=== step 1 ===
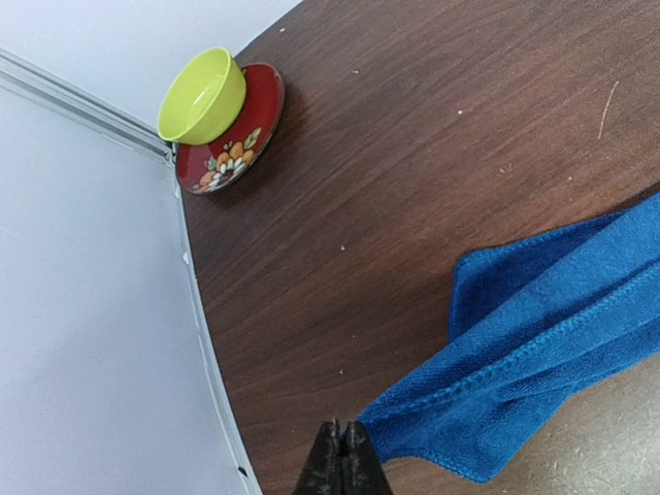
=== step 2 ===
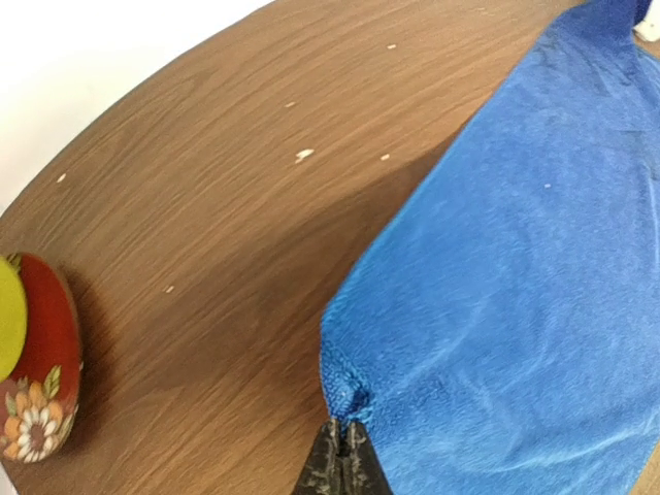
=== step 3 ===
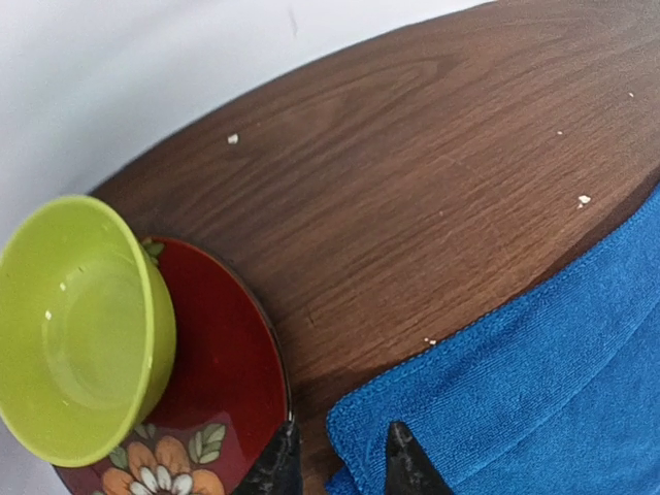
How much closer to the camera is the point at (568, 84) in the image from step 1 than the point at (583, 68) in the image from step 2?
86 mm
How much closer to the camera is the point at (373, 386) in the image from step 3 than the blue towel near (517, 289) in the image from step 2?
57 mm
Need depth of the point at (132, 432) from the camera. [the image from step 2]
Approximately 175 mm
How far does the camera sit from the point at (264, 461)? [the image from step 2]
Approximately 174 mm
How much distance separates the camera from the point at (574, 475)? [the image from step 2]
Approximately 164 mm
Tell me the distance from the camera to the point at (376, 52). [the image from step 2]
Approximately 262 mm
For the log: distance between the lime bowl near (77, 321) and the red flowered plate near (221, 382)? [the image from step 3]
Approximately 87 mm
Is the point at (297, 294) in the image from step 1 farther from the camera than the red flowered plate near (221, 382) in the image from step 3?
Yes
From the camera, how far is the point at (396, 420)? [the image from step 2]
Approximately 177 mm
